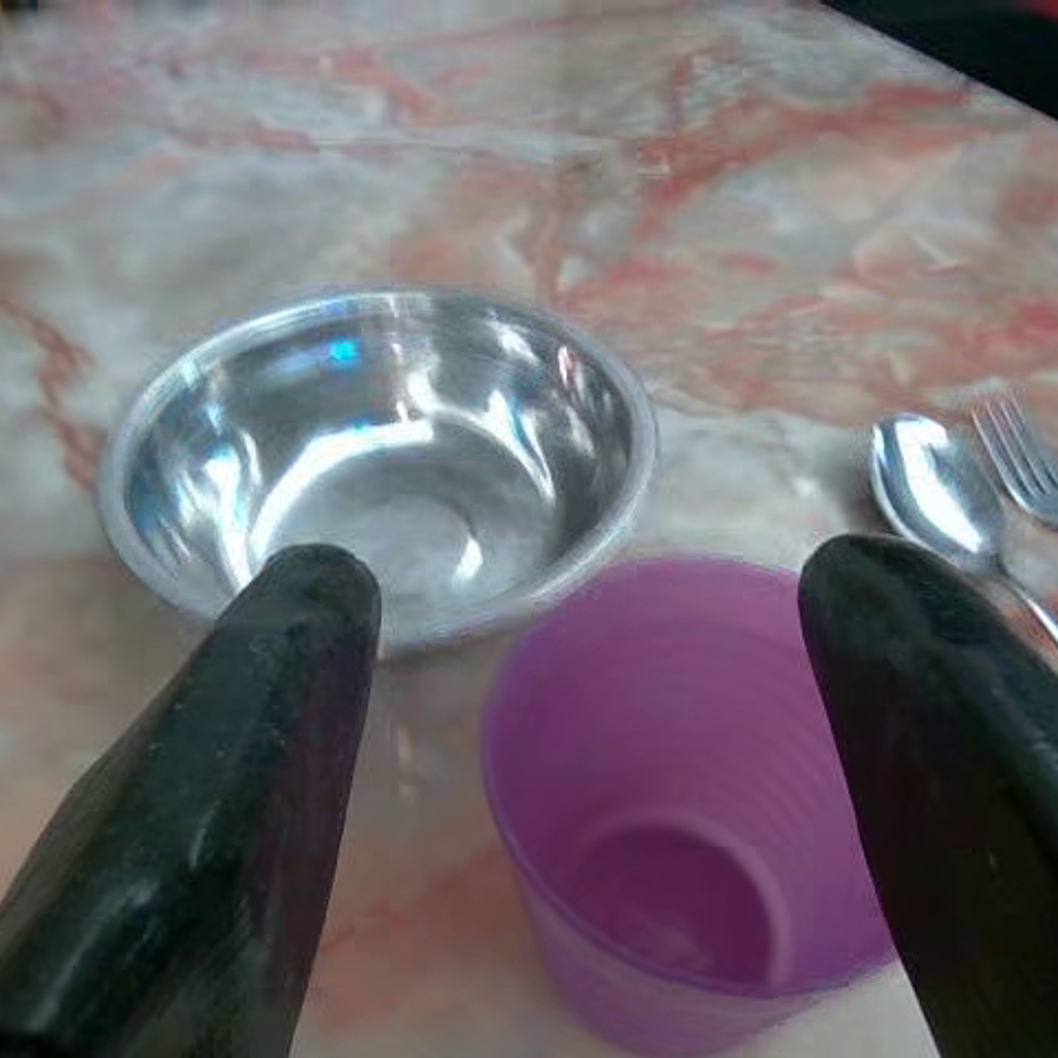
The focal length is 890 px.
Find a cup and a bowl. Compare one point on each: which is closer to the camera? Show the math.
Cup: at (677, 860), depth ≈ 20.0 cm
Bowl: at (389, 452), depth ≈ 28.5 cm
Depths: 20.0 < 28.5
Closer: cup
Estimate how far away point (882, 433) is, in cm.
28.8
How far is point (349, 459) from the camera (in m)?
0.28
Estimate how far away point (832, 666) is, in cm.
9.5
